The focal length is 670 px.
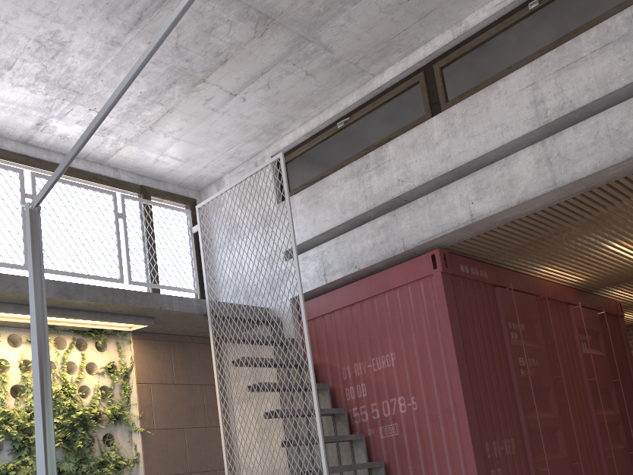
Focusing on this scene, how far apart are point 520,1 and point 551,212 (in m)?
1.81

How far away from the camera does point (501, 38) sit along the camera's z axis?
630 cm

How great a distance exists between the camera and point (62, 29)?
5870 millimetres

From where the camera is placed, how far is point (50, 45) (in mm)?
6030

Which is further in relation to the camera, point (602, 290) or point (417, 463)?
point (602, 290)

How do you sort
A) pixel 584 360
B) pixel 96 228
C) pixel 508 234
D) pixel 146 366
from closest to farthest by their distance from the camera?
pixel 508 234 < pixel 146 366 < pixel 96 228 < pixel 584 360

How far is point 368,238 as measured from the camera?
6812mm

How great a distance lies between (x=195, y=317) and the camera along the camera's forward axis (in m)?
7.01

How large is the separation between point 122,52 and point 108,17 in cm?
45

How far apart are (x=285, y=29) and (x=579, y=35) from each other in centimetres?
245

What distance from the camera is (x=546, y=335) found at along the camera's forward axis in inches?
299

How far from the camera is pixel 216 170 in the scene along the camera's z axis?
8476 millimetres

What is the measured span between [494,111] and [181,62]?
2.86 m

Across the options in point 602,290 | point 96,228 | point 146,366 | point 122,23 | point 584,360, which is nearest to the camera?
point 122,23

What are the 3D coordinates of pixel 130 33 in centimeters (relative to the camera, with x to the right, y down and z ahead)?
(-158, -170, 603)

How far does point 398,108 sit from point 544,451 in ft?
12.2

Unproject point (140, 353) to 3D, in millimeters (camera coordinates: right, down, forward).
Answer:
(-1915, 1258, 7146)

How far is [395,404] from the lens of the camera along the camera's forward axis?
6348 millimetres

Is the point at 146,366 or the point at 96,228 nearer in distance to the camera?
the point at 146,366

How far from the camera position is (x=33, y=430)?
6.11 meters

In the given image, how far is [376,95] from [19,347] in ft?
14.3

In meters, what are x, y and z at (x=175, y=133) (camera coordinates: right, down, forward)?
(-1.53, -1.11, 7.57)

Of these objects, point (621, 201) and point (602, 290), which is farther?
point (602, 290)
